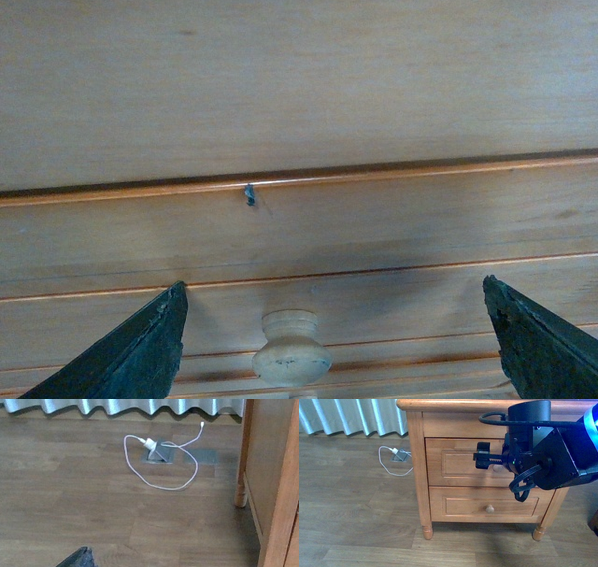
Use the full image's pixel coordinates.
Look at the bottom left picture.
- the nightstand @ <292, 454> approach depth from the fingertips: 35cm.
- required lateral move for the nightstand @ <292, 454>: Right.
